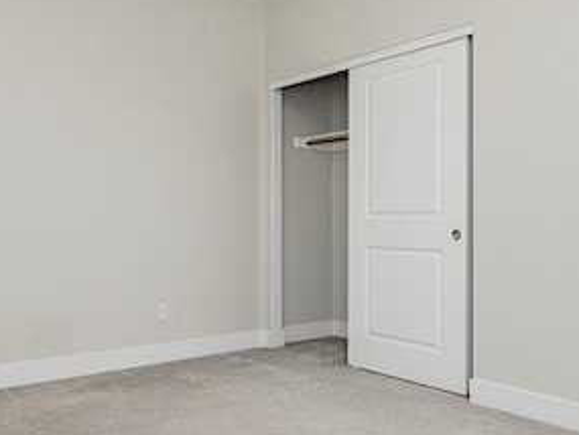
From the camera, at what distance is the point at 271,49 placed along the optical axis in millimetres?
4915

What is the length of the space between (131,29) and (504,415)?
337 cm

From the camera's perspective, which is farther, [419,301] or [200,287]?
[200,287]

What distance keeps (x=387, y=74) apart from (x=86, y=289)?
239 centimetres

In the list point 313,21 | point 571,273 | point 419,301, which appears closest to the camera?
point 571,273

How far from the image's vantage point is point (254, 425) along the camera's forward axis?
2942 mm

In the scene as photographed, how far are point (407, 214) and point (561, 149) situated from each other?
1072mm

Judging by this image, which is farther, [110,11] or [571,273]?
[110,11]

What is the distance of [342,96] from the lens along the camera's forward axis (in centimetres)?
538

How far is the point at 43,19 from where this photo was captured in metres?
3.83

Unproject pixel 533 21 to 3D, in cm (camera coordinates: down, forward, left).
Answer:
(-98, 309, -122)

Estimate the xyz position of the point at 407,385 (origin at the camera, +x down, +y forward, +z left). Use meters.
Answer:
(1.02, 3.72, -0.72)

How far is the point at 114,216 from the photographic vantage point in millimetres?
4119

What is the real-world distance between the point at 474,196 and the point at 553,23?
950 mm

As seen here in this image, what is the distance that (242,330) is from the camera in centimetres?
479

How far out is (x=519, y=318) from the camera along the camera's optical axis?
10.3 feet

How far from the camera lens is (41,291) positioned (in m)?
3.78

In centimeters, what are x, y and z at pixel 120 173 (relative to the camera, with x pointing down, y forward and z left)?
(-30, 415, 115)

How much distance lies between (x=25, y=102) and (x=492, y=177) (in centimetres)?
279

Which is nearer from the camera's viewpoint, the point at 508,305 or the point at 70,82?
the point at 508,305

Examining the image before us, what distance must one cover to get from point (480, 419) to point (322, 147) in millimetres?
2800

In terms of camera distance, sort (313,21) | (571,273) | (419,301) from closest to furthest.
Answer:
(571,273) → (419,301) → (313,21)

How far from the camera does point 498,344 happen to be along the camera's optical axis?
323 centimetres
